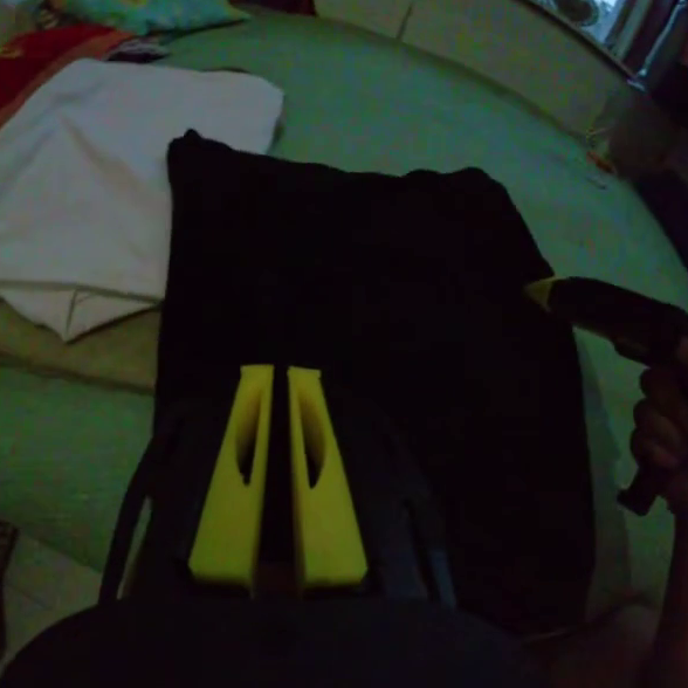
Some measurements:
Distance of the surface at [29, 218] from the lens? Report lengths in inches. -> 9.3 in
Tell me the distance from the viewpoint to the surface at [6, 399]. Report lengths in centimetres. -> 22.4 cm
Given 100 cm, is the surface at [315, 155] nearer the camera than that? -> yes
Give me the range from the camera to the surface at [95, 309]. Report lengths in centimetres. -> 25.1 cm
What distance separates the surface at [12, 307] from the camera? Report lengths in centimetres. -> 22.5 cm
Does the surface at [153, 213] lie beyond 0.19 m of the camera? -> yes
